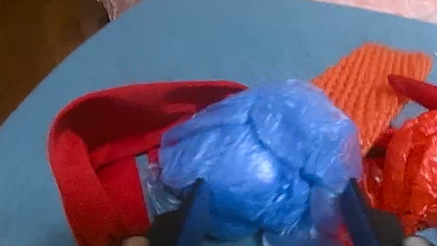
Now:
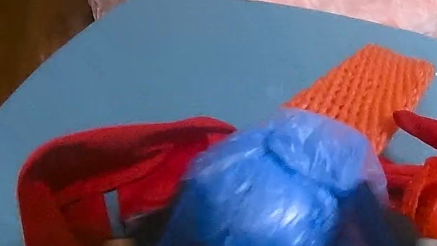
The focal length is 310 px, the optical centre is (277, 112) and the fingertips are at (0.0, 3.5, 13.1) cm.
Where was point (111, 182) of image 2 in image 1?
[141, 145]
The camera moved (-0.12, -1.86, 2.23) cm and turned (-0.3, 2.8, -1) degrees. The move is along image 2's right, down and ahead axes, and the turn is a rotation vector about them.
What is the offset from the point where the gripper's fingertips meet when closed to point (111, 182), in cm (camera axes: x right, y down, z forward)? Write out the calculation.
Match in image 1: (141, 145)
Lens distortion: too large to triangulate
Depth ~ 13.8 cm
Right of the camera ~ -8.4 cm
Down from the camera ~ 3.6 cm
From the fingertips = (right, down, depth) - fingertips = (-8.4, 3.6, 13.8) - (0.0, 3.5, 13.1) = (-8.4, 0.1, 0.7) cm
If I closed now, would that point be between the fingertips? no
